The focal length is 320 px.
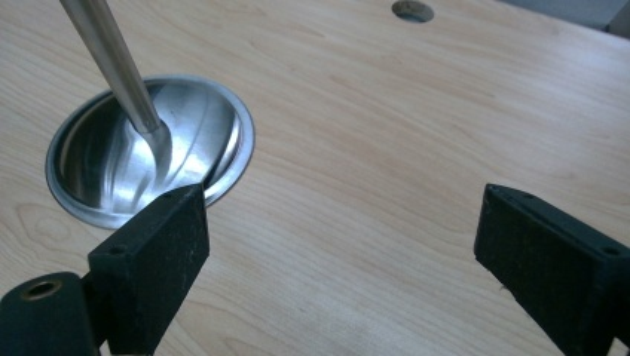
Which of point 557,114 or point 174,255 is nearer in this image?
point 174,255

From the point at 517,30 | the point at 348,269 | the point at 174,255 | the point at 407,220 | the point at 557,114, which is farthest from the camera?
the point at 517,30

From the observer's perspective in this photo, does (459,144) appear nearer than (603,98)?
Yes

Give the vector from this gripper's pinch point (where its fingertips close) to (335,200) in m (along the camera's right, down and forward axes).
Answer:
(0.006, 0.010, 0.113)

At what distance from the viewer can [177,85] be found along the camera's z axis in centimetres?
27.3

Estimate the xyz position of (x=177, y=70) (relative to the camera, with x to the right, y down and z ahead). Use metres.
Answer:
(-0.124, -0.098, 0.292)

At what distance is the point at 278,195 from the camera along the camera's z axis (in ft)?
0.739

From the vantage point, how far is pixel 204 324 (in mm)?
177

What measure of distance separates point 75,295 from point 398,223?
0.627ft

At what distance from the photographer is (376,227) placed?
21.6cm

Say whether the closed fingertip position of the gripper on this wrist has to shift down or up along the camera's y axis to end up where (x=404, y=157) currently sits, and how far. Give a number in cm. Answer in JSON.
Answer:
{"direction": "up", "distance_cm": 2.2}

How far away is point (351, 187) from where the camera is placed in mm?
233

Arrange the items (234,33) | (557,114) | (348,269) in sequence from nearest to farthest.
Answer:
1. (348,269)
2. (557,114)
3. (234,33)

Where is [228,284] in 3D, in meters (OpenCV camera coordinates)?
(-0.051, 0.063, 0.190)

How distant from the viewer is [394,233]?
214 mm

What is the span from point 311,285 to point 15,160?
22.7 centimetres

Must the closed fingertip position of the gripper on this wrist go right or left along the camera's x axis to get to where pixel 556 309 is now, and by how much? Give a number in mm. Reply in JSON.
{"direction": "right", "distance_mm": 44}

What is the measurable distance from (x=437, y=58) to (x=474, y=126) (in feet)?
0.304

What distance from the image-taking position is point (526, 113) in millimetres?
287

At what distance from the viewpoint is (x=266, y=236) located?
20.8cm

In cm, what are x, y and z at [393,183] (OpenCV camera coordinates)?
(5.8, 0.4, 23.7)

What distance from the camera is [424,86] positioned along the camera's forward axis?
0.299 m

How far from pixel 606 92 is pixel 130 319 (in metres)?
0.419

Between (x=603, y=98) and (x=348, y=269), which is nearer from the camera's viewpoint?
(x=348, y=269)

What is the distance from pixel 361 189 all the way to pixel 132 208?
0.509 ft

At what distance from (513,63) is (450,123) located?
126mm

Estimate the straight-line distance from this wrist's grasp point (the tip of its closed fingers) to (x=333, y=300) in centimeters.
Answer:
10.0
